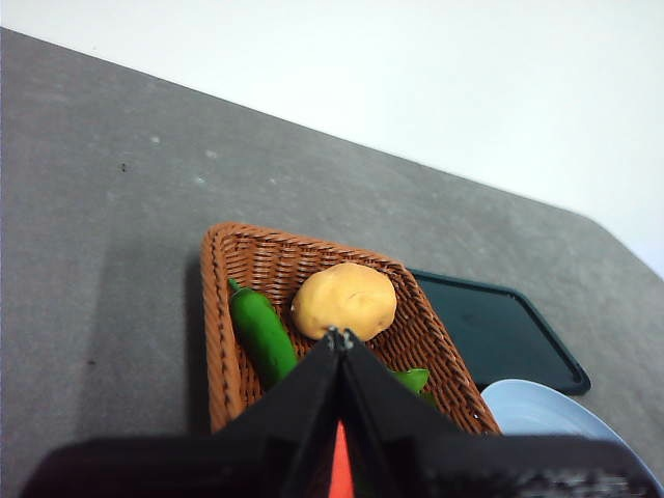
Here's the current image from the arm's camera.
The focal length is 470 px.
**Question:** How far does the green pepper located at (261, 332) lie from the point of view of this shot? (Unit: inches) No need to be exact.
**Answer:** 13

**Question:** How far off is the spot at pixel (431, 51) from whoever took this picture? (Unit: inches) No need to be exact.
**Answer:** 30

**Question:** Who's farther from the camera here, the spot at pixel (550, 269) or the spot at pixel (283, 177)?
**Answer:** spot at pixel (550, 269)

